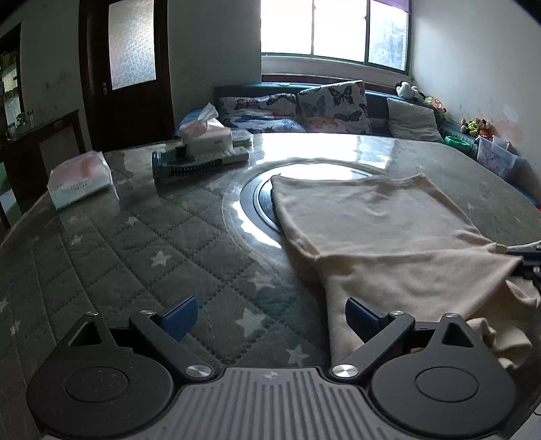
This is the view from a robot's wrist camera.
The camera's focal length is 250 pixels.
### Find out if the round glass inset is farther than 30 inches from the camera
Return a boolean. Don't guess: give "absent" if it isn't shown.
absent

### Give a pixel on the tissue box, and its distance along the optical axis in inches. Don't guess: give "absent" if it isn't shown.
<206, 134>, 17 inches

